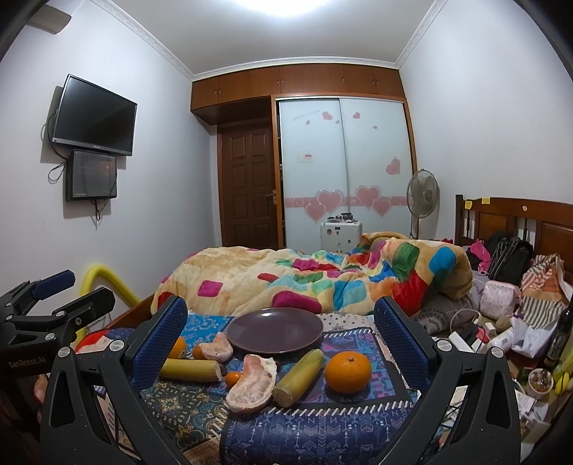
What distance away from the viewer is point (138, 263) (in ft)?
4.81

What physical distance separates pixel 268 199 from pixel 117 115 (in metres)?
2.09

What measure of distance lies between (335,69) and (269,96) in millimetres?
839

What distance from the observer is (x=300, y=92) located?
202.9 cm

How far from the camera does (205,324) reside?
1.558 ft

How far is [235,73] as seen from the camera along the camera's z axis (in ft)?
6.78

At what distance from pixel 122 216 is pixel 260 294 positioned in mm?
1279

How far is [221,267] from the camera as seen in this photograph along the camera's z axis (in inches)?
36.91

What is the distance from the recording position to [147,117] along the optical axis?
1466mm

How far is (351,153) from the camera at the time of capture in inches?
82.79

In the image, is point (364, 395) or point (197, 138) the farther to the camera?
point (197, 138)

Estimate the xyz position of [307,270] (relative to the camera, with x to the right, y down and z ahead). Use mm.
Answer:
(138, 165, 1088)

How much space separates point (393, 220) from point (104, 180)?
2544 mm

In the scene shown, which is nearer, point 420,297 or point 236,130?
point 420,297

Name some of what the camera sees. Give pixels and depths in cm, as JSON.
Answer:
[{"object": "empty purple plate", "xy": [275, 330], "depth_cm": 43.6}]

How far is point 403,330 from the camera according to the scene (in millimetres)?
78

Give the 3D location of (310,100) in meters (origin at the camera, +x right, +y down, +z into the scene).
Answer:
(0.336, -1.501, 2.081)

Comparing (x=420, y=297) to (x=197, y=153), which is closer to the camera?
(x=420, y=297)
